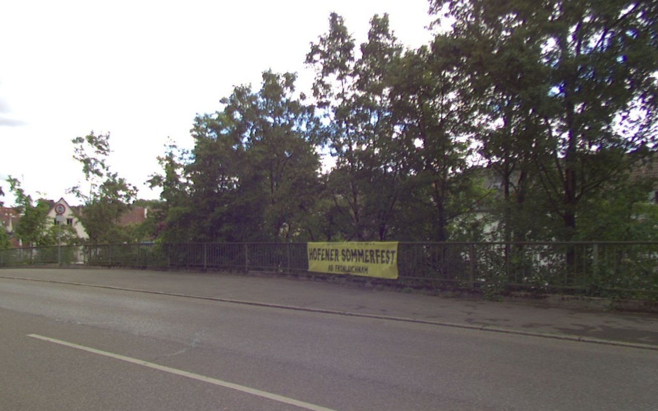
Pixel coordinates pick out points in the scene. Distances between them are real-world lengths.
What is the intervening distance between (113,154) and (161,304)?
24278 mm

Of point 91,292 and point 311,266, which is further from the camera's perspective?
point 311,266

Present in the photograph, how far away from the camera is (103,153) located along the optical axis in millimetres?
31758

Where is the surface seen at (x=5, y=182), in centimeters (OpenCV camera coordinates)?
(-2326, -162, 3483)

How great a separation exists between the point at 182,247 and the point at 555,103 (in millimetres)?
15583

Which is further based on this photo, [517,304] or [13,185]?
[13,185]

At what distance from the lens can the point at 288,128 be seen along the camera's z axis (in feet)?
71.4

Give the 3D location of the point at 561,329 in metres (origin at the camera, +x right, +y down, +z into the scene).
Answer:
(3.41, 1.80, 8.07)

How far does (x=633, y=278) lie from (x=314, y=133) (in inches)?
527

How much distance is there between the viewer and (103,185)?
32.2 metres

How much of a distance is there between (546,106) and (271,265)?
13.6m

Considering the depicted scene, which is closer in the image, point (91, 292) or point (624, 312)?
point (624, 312)

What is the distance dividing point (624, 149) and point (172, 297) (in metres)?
10.0

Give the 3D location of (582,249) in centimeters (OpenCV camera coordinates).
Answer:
(515, 90, 1133)

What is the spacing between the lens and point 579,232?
11437 mm

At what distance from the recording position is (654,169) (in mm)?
11026

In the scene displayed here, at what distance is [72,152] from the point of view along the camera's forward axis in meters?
31.2

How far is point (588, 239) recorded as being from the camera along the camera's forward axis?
10.8 metres

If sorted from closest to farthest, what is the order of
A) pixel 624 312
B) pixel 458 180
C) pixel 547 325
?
pixel 547 325, pixel 624 312, pixel 458 180

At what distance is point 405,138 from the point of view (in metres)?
19.7

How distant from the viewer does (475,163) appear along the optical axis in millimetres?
17836

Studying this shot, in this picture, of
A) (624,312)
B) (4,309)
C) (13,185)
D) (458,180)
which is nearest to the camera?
(624,312)

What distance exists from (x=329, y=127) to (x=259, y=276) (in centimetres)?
606
